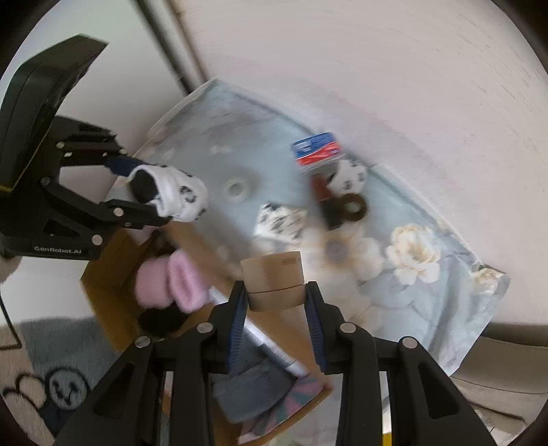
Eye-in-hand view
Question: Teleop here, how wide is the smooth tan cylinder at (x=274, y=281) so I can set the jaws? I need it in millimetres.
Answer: 31

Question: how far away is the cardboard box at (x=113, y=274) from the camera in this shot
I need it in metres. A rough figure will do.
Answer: 0.24

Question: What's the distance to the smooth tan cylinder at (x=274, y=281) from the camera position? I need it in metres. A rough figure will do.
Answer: 0.10

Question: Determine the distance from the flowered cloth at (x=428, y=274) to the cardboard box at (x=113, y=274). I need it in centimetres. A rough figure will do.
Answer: 46

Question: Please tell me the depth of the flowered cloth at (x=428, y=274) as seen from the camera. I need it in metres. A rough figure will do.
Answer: 0.24

